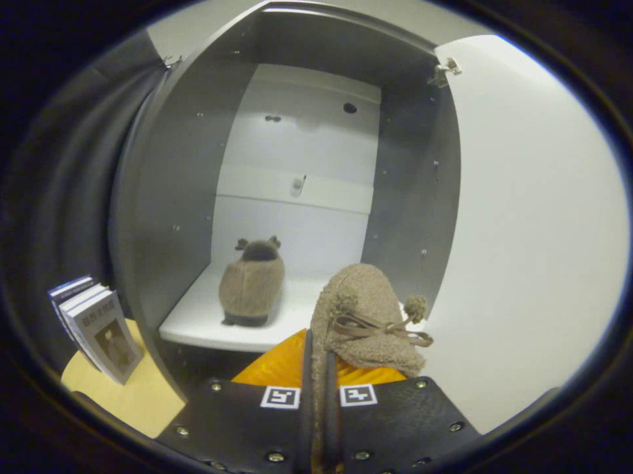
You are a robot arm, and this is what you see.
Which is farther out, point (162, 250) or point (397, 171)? The farther one is point (397, 171).
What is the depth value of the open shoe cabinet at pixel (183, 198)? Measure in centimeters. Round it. Estimated at 23 centimetres.
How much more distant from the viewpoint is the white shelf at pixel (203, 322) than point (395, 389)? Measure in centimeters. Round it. The white shelf at pixel (203, 322) sits 13 centimetres further back.
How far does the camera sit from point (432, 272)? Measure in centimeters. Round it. The camera is 27 centimetres from point (432, 272).
